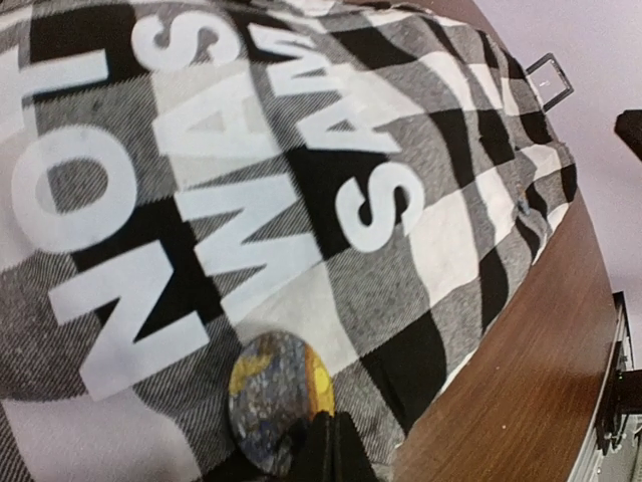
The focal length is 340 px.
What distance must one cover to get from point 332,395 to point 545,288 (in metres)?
0.246

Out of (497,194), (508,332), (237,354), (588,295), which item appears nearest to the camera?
(237,354)

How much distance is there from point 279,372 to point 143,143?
0.076 metres

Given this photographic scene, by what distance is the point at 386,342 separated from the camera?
11.4cm

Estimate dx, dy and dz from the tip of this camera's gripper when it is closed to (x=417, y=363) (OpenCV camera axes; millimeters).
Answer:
(32, -11, 27)

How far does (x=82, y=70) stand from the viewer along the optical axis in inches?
2.77

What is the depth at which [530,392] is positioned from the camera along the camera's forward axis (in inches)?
8.17

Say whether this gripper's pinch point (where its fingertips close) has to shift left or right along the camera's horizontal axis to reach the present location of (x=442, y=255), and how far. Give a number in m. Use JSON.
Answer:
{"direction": "right", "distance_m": 0.043}

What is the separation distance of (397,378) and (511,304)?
146 millimetres

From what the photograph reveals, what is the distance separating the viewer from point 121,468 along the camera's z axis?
0.197 feet

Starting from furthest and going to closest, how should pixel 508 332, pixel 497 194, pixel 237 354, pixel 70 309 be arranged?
1. pixel 508 332
2. pixel 497 194
3. pixel 237 354
4. pixel 70 309

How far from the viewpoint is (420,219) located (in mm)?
123

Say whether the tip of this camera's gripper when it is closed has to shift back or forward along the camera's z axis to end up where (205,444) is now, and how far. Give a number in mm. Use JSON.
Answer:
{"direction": "back", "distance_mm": 18}

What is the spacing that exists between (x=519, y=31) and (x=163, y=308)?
26.73 inches

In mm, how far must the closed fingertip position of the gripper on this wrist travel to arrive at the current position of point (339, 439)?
18

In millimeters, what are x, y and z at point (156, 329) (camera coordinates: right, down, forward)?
(-45, 20, 78)

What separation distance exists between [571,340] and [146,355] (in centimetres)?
35.8

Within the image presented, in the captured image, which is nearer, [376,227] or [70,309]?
[70,309]

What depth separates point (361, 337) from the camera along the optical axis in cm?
11.0

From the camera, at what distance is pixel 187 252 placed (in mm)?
88

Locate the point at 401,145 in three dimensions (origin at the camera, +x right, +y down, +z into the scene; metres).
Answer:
(0.027, -0.040, 0.122)

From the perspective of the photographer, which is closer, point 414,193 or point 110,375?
point 110,375

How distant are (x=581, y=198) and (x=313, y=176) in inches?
20.33

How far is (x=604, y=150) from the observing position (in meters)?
0.416

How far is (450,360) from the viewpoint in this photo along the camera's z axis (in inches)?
5.17

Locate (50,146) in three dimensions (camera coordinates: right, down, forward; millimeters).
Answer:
(-74, -28, 65)

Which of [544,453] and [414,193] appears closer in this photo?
[414,193]
